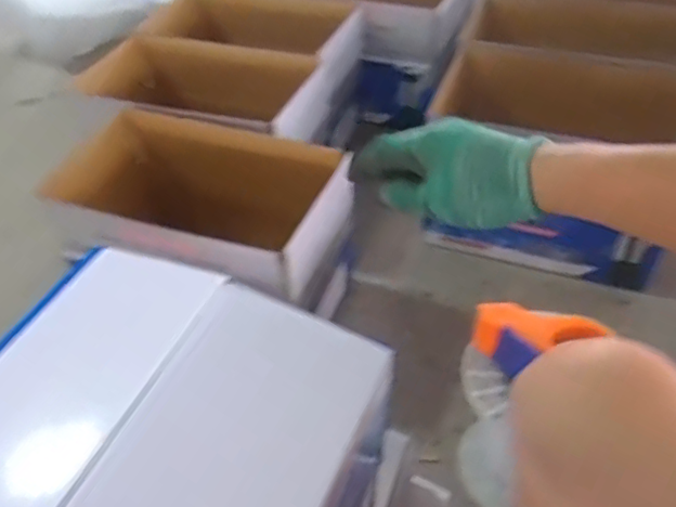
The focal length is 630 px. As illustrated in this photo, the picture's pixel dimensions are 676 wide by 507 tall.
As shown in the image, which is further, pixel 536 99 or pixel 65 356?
pixel 536 99

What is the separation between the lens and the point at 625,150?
1.326 feet

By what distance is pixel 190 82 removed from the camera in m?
1.265

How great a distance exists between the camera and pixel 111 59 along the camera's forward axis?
124.3 centimetres

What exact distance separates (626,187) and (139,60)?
107.9 centimetres

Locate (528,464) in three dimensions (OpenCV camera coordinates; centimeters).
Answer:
(12.9, 14.3, 42.6)

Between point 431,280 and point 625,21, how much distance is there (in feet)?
2.127

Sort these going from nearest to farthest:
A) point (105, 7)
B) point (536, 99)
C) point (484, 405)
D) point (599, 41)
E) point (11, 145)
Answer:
point (484, 405) < point (536, 99) < point (599, 41) < point (11, 145) < point (105, 7)

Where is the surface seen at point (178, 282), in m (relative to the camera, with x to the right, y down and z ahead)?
(-0.106, 0.019, 0.418)

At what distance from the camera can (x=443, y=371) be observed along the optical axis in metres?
1.012

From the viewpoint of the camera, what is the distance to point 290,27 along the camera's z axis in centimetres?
133.3

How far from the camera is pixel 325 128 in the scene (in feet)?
3.905

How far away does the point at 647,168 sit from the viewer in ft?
1.255

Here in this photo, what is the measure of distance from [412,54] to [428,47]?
0.037 meters

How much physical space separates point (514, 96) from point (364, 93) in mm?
345

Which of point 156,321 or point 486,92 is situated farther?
point 486,92

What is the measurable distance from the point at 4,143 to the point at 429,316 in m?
1.043

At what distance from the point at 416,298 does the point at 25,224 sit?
0.839 meters

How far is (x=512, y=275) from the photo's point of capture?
1.112 meters

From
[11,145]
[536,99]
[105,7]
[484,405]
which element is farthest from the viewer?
[105,7]

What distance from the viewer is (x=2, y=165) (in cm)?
137.9

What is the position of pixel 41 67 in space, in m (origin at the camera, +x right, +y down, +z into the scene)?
(-0.784, -0.492, 1.660)

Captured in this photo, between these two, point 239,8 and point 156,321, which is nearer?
point 156,321
